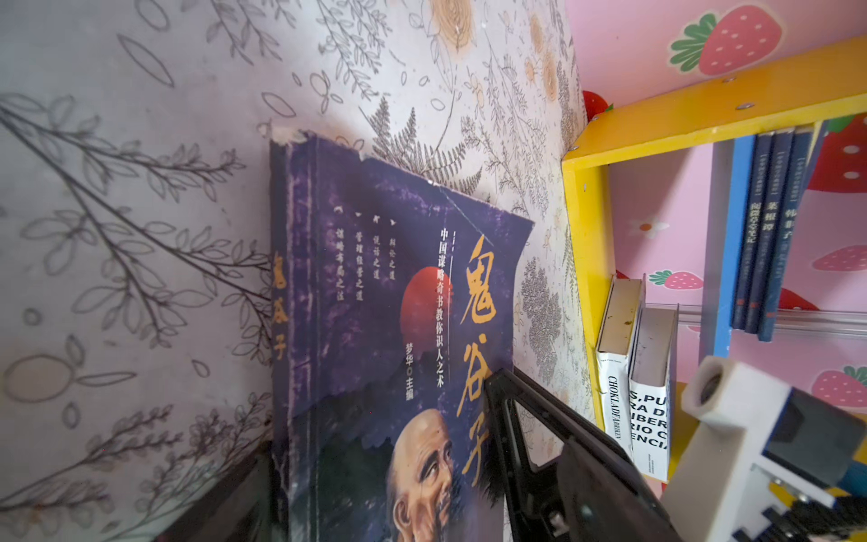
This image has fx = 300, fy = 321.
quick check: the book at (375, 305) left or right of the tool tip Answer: left
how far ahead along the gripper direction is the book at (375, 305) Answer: 32 millimetres
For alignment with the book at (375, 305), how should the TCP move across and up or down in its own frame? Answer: left by 15 millimetres and up by 33 millimetres
